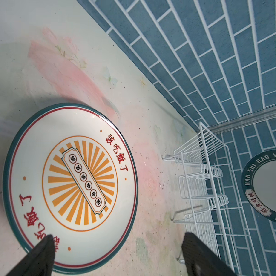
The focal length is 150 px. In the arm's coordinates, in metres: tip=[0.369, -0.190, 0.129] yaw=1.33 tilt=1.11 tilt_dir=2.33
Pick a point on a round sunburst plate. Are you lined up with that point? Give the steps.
Round sunburst plate: pixel (71, 186)
Going straight down, the gripper lands at: (40, 232)
Gap right in the image ≈ 0.034 m
Gap up in the image ≈ 0.049 m
Image right, in the arm's axes = (cos(yaw), sin(yaw)) = (cos(1.33), sin(1.33)) = (0.238, 0.971)
Image up, in the arm's axes = (-sin(yaw), cos(yaw)) = (-0.971, 0.238)
Move = gap right · image right + gap up · image up = 0.034 · (0.238, 0.971) + 0.049 · (-0.971, 0.238) = (-0.039, 0.045) m
New position = tip + move = (0.369, -0.190) + (-0.039, 0.045) = (0.330, -0.145) m
Length of the move = √((-0.039)² + 0.045²) = 0.060 m
Lined up (within 0.02 m)? 0.060 ≥ 0.02, so no
